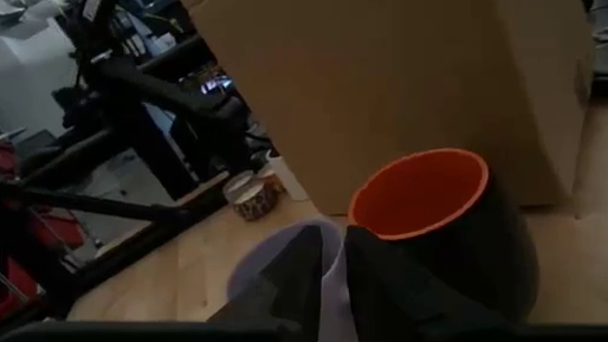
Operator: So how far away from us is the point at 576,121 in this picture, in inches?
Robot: Around 14.1 inches.
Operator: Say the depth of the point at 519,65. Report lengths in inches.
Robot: Around 10.3 inches.
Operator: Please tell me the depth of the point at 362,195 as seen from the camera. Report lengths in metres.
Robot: Around 0.260 metres.
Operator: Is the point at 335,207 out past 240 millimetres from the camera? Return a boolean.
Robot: True
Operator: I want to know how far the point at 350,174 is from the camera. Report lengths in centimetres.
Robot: Around 40.6 centimetres.
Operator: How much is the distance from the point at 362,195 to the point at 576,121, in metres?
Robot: Around 0.242 metres.
